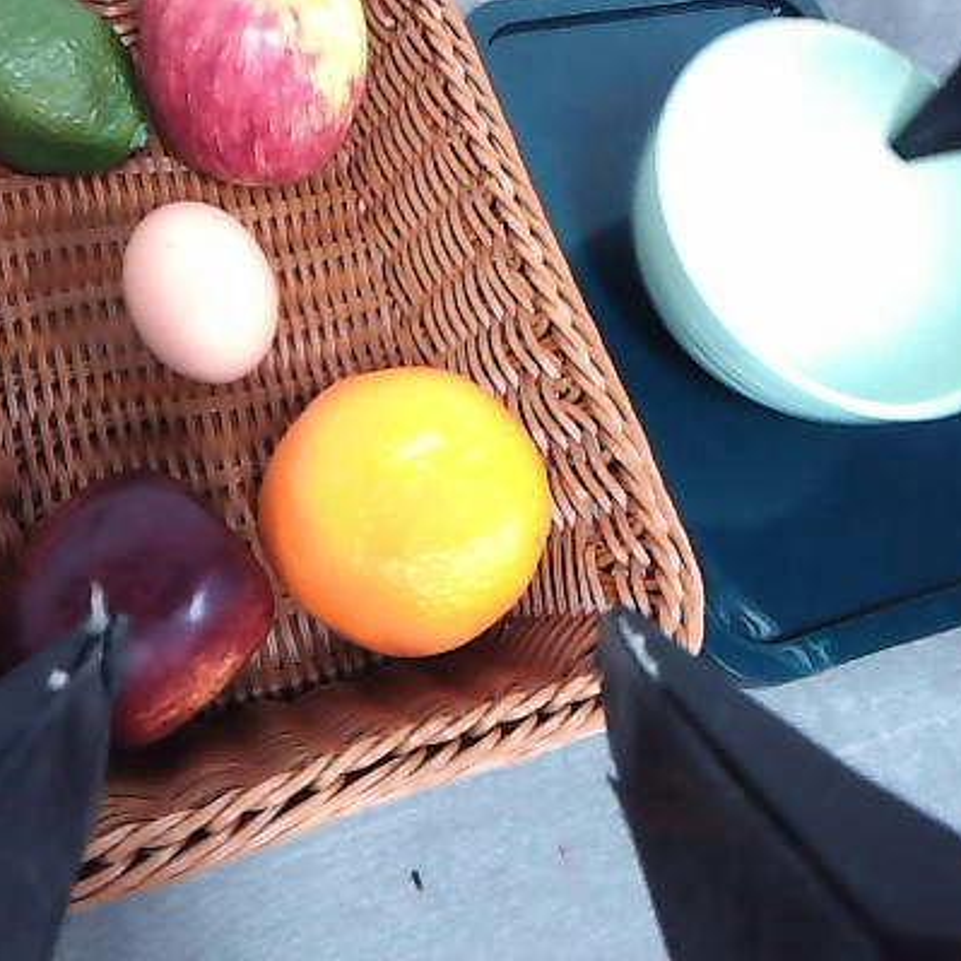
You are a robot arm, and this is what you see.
To find the orange near x=405, y=504 in the image after spotting the red apple near x=251, y=15, should I look right or left?
A) right B) left
=> A) right
Turn this photo 90° to the right: does the orange near x=405, y=504 end up above or below the dark maroon apple near x=186, y=586?
A) above B) below
=> B) below
If the image were mirrored left to right before planning, on which side, left or right, would the red apple near x=251, y=15 appear?
A) left B) right
=> B) right
